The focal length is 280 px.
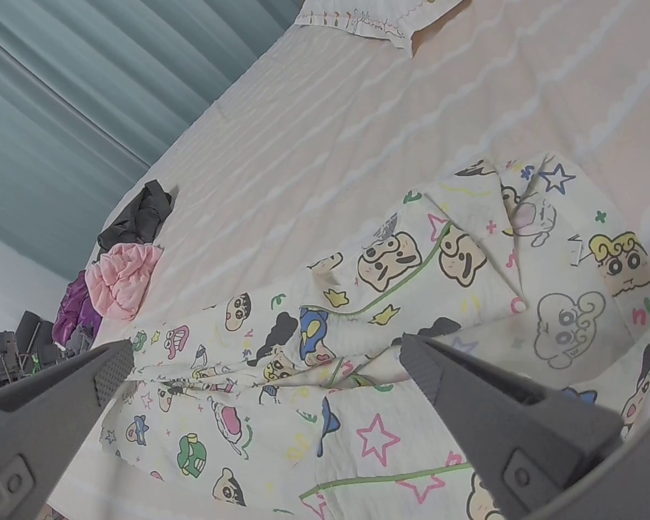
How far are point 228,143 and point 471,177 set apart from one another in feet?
2.018

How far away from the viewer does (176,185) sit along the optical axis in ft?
2.509

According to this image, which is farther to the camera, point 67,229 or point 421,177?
point 67,229

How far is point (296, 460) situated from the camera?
0.191 m

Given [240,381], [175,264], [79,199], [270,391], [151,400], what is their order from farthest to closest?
[79,199] → [175,264] → [151,400] → [240,381] → [270,391]

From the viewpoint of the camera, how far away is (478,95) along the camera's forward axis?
258 mm

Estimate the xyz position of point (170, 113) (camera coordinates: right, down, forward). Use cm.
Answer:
(-85.0, -80.9, 127.8)

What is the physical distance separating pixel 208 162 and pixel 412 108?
0.557 metres

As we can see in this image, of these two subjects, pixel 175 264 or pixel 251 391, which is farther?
pixel 175 264

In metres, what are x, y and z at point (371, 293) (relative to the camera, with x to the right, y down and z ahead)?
(0.037, 0.026, 0.228)

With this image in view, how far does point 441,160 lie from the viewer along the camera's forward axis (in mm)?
258

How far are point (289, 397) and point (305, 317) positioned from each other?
62mm

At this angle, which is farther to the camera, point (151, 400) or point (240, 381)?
point (151, 400)

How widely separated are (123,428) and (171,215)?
509mm

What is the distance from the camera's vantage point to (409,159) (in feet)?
0.927

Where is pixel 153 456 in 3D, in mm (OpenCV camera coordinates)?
(-179, 238, 262)

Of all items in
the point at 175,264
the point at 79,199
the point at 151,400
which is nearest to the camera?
the point at 151,400

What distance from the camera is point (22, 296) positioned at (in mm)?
1595

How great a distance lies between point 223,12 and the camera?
0.997 meters

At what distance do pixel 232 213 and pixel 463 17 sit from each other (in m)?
0.486

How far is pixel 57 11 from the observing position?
64.4 cm

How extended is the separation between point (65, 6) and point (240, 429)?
1.868 metres

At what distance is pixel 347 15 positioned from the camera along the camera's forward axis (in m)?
0.491
